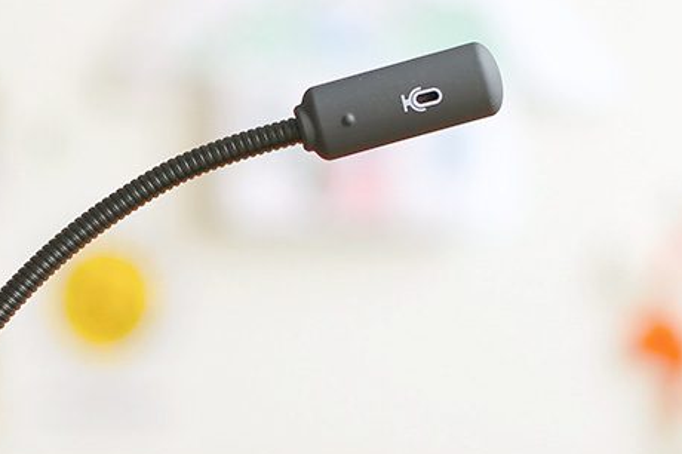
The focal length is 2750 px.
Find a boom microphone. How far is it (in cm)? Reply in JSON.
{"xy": [312, 123], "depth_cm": 37.6}
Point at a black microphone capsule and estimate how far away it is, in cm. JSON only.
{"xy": [399, 101], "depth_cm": 37.5}
